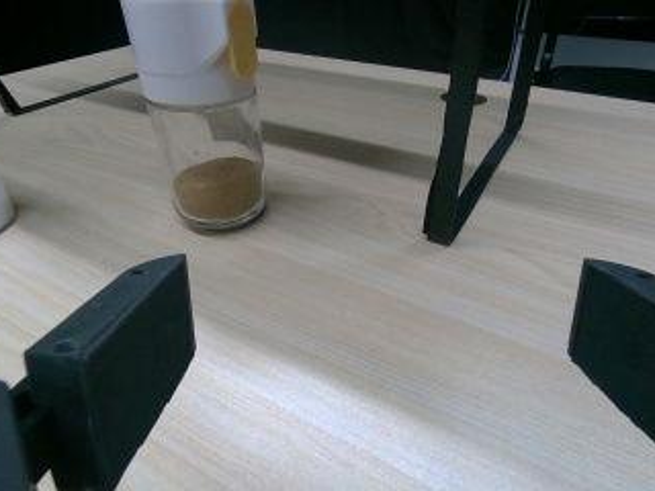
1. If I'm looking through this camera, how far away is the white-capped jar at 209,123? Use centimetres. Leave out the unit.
29.7
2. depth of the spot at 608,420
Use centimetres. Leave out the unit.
20.5
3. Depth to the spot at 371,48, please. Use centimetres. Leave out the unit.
205.2
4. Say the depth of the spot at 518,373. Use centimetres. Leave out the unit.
22.9
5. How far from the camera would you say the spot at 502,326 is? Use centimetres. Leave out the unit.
25.6
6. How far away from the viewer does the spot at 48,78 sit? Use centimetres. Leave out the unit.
70.0
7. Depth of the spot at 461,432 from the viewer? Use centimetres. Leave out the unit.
20.4
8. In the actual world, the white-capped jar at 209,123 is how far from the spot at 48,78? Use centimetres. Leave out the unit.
56.9
